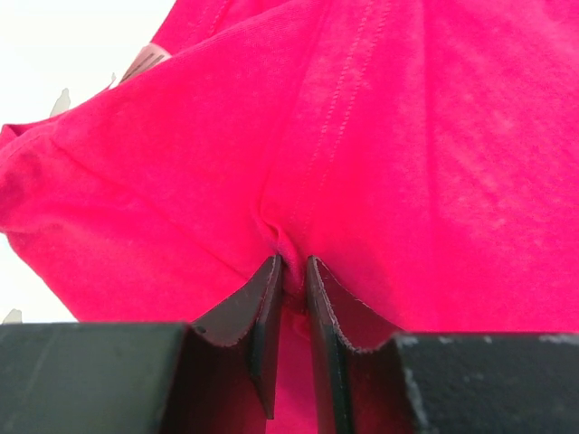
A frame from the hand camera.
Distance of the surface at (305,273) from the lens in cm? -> approx. 14.9 centimeters
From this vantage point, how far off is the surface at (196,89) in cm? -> approx. 14.6 centimeters
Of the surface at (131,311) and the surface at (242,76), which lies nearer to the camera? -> the surface at (242,76)
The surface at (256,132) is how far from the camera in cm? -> approx. 15.1 centimeters
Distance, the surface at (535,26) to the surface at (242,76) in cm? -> approx. 11.5 centimeters
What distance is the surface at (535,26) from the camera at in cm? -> approx. 13.4 centimeters
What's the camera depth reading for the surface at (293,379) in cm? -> approx. 15.6 centimeters
